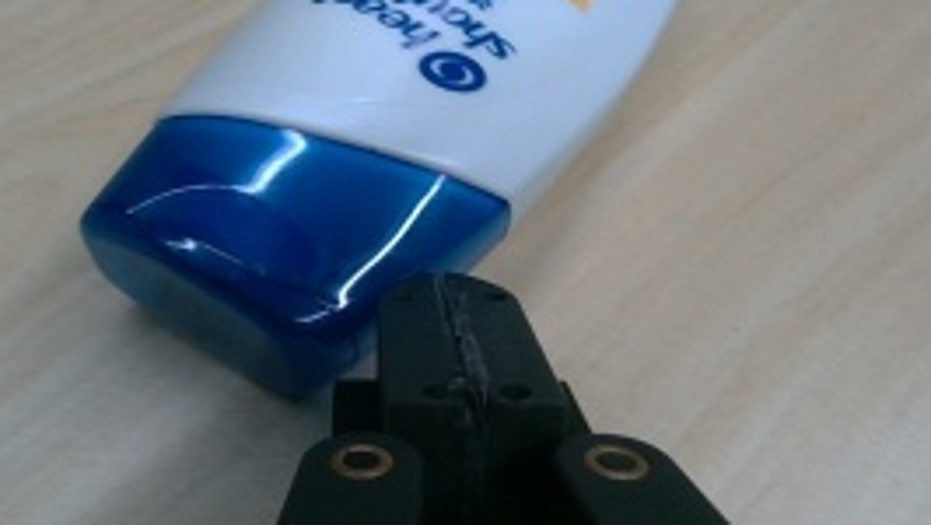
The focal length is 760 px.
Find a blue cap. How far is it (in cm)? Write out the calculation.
Pixel: (257, 225)
Edges: (211, 348), (347, 144)
Span in pixels = √((347 − 211)² + (348 − 144)²) = 245 px
True span ≈ 3.8 cm
Distance from the camera = focal length × true span / span in pixels = 760 × 3.8 / 245 = 11.8 cm
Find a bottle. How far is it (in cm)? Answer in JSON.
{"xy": [341, 162], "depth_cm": 11.1}
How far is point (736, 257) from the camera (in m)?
0.142
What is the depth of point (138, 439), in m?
0.120
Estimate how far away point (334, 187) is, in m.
0.110
